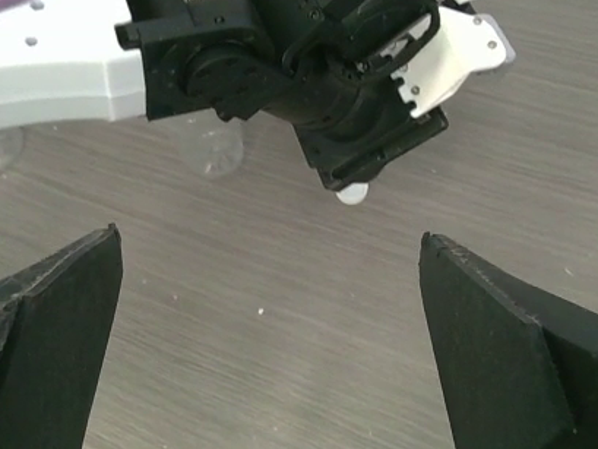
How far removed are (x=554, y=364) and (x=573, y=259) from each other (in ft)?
1.520

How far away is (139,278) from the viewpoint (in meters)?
0.533

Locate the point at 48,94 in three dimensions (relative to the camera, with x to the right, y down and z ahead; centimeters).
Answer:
(-11.0, -5.7, 24.2)

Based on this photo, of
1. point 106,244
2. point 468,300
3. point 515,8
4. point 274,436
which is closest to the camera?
point 468,300

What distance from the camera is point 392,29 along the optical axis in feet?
1.008

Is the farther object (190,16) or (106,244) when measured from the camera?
(190,16)

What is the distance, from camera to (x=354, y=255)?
521mm

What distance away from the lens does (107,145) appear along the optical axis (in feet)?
1.923

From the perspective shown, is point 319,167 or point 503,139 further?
point 503,139

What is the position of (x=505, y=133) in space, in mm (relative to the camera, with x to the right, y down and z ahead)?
(196, -87, 545)

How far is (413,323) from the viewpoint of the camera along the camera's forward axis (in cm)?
49.5

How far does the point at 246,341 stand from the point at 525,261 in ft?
0.821

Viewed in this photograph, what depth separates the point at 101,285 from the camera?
135 millimetres

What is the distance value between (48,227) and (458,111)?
42.0cm

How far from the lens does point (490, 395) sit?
0.104 m

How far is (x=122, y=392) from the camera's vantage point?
500mm

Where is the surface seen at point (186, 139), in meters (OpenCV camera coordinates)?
(-0.105, -0.079, 0.525)

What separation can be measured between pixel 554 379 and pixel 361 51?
0.854 feet

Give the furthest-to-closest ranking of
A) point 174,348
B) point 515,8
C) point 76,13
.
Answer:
point 515,8, point 174,348, point 76,13

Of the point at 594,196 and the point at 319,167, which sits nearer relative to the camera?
the point at 319,167

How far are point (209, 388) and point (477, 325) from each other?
1.369ft

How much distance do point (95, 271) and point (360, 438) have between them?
1.270 feet

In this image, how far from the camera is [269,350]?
1.641 ft
